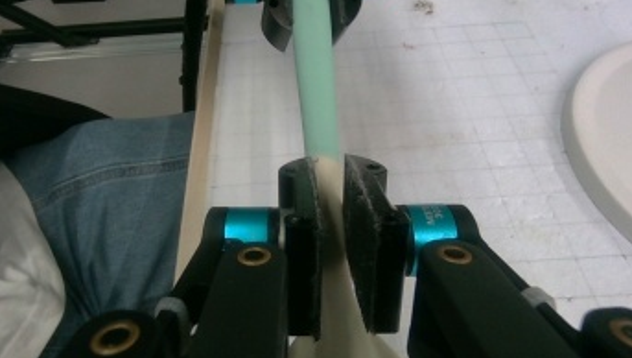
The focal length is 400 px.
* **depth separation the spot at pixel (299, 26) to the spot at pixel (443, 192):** 10.1 cm
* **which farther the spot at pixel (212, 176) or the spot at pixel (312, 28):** the spot at pixel (212, 176)
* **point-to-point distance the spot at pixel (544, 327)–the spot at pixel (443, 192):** 18.4 cm
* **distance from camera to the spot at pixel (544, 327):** 5.4 cm
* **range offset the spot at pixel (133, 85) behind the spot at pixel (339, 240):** 113.0 cm
